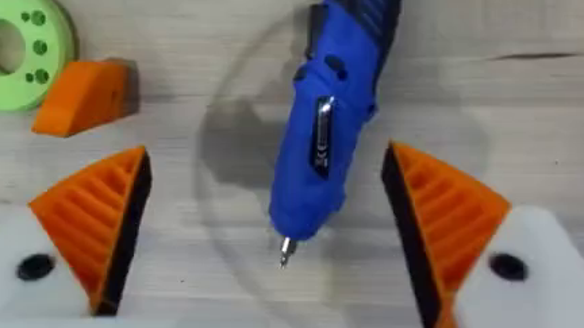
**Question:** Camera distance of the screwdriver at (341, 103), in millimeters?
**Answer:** 302

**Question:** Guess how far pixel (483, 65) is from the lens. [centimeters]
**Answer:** 33.8

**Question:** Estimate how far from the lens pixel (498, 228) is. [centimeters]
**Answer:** 13.6

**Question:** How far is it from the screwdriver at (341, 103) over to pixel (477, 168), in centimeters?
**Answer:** 11.7

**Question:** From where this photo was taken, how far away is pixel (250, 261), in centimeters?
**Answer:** 36.7

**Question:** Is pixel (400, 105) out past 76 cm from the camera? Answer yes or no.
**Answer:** No

